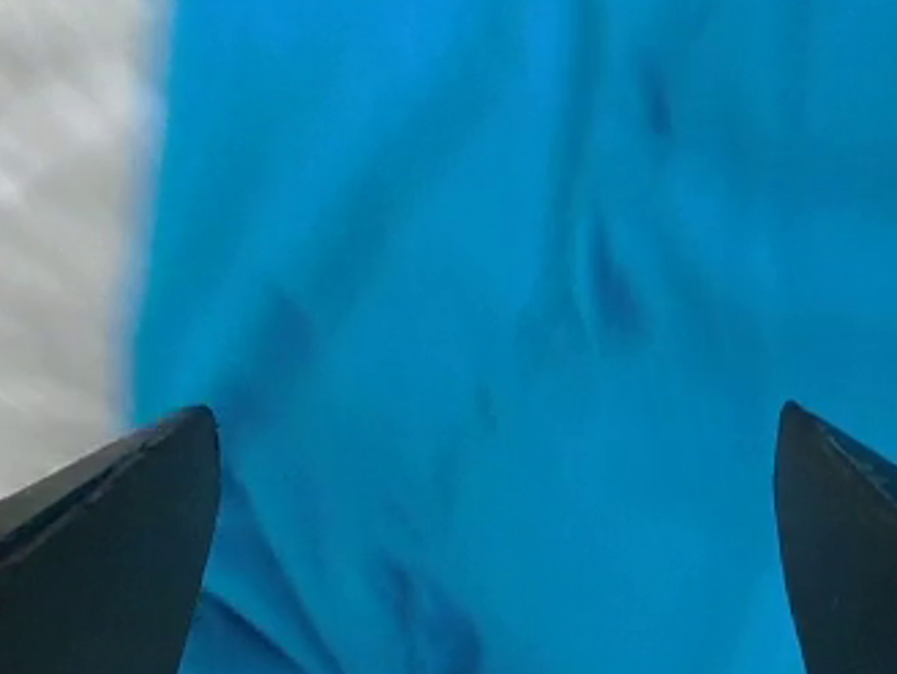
How much left-right adjustment before the fingers are lined up with the teal-blue t-shirt at (x=669, y=203) in m?
Answer:
right: 0.035
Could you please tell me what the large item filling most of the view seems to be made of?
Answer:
It seems to be made of a soft, thin fabric.
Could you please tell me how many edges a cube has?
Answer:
Twelve edges
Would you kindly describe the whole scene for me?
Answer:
A bright blue piece of cloth with soft folds and wrinkles fills most of the view. A pale, whitish surface shows along the left side. Two dark gripper fingers reach in from the lower left and lower right.
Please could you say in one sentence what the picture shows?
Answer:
The picture shows a close, slightly blurry view of wrinkled blue cloth beside a pale surface, with two dark gripper fingers at the lower edges.
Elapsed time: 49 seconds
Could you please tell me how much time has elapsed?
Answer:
The elapsed time is 49 seconds.
What's the along-axis gap between the gripper tips and the teal-blue t-shirt at (x=669, y=203) in m? Leave out the unit.
Answer:
0.082
